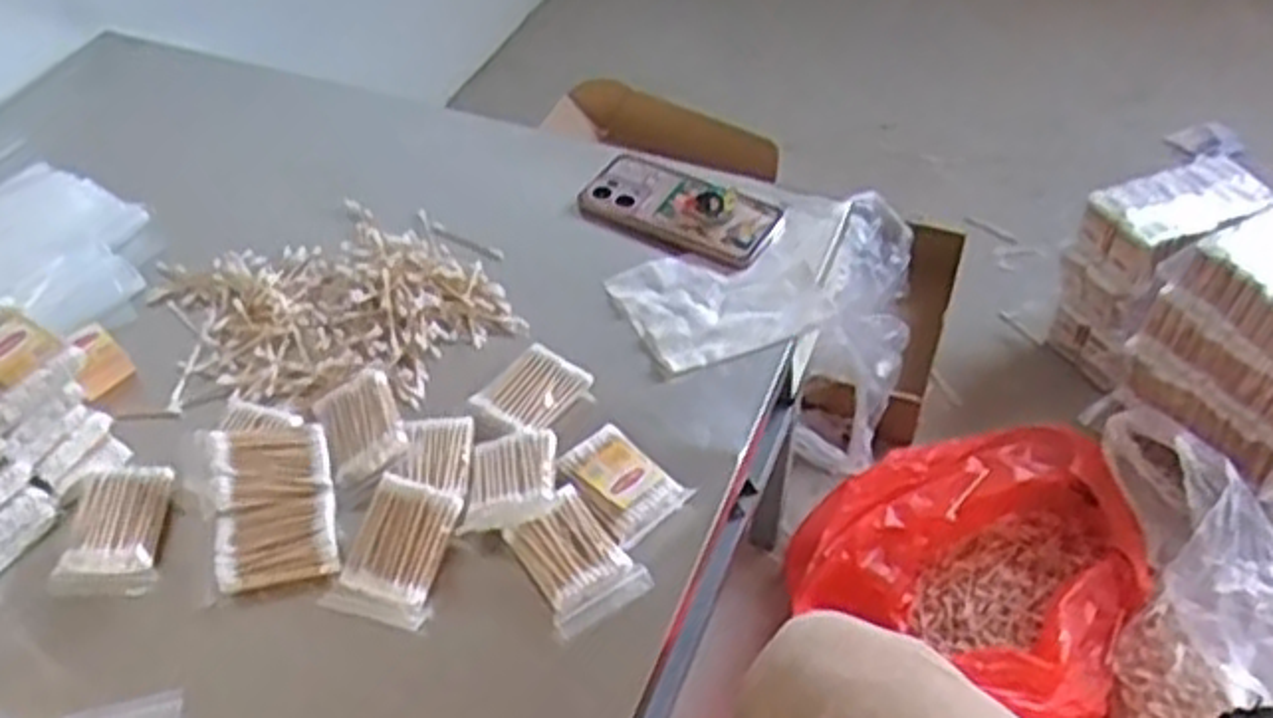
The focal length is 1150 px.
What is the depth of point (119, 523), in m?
0.715
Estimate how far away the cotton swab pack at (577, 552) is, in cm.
70.1
